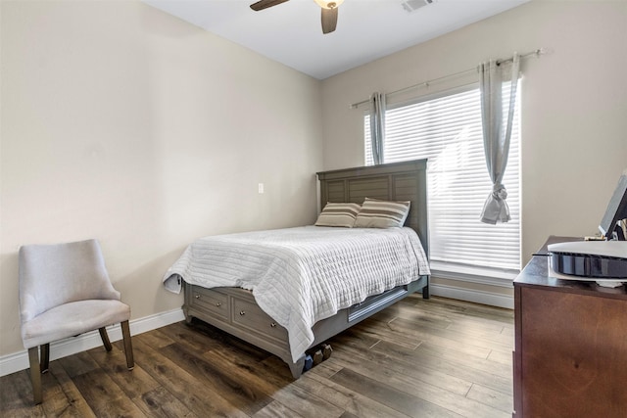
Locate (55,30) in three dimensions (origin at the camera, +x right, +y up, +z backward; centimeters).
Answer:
(-181, 125, -211)

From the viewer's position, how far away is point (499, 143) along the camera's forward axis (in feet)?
9.04

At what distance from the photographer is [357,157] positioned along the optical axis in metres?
3.93

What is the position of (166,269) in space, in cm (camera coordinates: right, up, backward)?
(-131, -54, -267)

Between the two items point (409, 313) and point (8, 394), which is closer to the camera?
point (8, 394)

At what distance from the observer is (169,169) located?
2.70 metres

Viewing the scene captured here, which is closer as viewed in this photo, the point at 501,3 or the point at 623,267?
the point at 623,267

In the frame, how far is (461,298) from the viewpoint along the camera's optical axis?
308 centimetres

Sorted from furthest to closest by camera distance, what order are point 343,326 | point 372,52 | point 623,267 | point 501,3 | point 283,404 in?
point 372,52 > point 501,3 > point 343,326 > point 283,404 > point 623,267

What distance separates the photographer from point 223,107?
3109 millimetres

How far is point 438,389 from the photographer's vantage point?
1644 millimetres

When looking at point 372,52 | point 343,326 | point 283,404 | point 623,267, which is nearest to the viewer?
point 623,267

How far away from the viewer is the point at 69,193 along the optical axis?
216 centimetres

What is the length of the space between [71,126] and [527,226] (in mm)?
3796

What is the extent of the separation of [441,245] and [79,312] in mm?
3155

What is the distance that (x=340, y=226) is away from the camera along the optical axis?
3.29 meters

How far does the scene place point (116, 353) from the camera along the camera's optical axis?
2.15 m

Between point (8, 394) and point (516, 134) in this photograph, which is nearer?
point (8, 394)

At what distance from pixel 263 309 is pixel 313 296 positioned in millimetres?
328

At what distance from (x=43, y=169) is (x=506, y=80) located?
379 centimetres

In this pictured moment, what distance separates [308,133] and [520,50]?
241cm

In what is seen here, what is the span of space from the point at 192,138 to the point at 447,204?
267cm

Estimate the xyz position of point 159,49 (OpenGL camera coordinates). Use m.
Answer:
(-1.35, 1.40, -2.64)
